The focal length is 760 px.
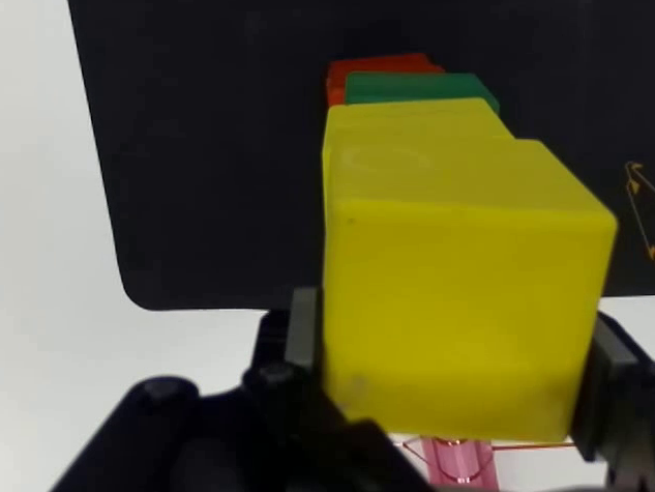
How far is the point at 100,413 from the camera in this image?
0.509 metres

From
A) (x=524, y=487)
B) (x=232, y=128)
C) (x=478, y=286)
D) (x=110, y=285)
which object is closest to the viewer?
(x=478, y=286)

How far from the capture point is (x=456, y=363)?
14.6 cm

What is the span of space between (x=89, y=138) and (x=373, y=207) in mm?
326

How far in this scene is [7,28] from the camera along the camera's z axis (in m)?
0.401

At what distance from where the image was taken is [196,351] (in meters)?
0.484

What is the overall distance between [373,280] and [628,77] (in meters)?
0.308

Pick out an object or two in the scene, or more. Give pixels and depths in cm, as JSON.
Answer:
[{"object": "yellow block", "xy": [467, 306], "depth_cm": 14.3}]

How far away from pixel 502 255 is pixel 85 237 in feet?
1.182

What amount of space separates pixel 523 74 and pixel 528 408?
11.12 inches

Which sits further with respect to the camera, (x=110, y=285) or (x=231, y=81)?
(x=110, y=285)

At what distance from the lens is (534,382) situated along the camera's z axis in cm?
14.7

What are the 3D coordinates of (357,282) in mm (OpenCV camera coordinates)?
(6, 7, 142)

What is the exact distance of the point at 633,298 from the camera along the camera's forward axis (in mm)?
453

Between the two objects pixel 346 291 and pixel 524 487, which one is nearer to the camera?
pixel 346 291

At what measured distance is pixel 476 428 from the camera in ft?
0.496

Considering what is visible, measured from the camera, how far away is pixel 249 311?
0.471 m

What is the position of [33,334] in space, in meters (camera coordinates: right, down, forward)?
(-0.190, 0.057, 0.484)
